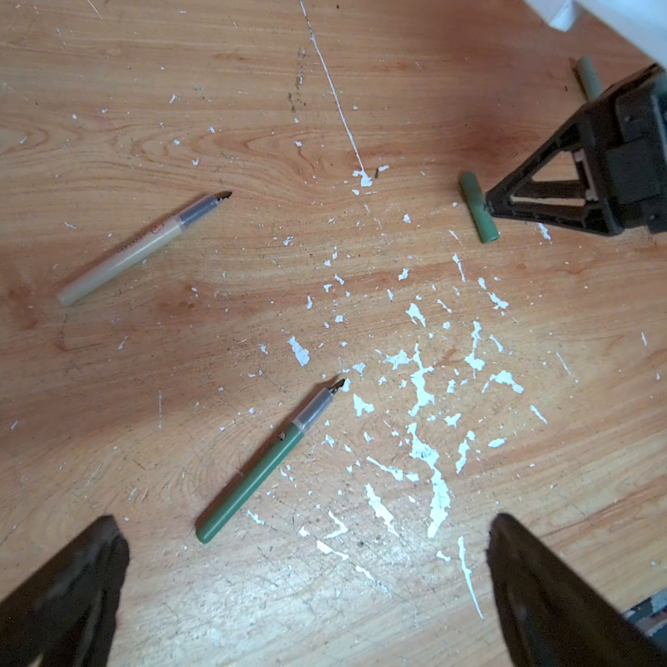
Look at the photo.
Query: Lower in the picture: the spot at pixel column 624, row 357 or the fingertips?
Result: the fingertips
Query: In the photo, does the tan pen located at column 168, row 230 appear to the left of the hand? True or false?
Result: true
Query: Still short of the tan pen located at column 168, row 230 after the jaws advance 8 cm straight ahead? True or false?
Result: true
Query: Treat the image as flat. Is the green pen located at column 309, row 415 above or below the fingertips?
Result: above
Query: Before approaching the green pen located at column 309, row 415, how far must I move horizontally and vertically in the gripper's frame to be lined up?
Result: 0.007 m to the right and 0.069 m down
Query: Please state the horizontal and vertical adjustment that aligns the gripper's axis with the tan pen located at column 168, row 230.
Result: 0.082 m to the left and 0.031 m up
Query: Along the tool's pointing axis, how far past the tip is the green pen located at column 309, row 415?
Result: 0.125 m
